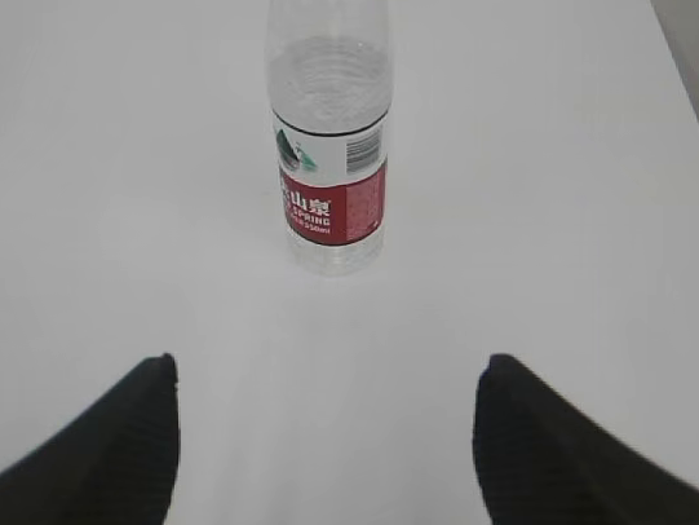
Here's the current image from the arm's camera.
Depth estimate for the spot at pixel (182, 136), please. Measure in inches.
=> 19.1 inches
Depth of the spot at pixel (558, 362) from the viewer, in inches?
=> 14.6 inches
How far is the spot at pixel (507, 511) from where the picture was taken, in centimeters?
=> 10.3 centimeters
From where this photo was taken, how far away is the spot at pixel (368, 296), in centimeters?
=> 39.7 centimeters
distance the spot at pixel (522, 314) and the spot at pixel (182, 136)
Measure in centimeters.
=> 28.4 centimeters
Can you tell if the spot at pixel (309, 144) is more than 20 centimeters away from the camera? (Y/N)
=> Y
